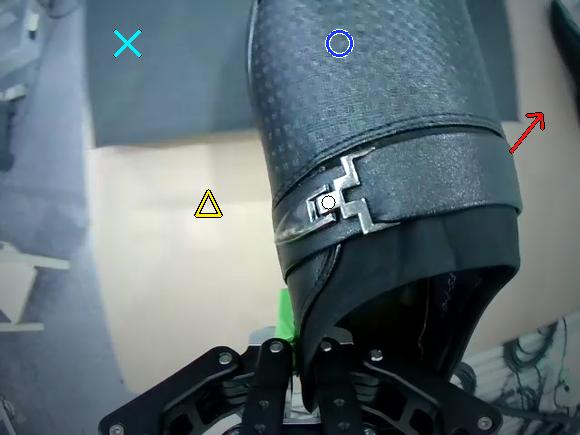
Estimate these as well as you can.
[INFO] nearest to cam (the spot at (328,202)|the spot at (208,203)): The spot at (328,202)
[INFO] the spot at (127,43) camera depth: 10.2 inches
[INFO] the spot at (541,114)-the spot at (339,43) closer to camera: The spot at (339,43)
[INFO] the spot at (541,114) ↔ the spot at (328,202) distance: 20.5 inches
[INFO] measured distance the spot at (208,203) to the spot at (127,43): 7.7 inches
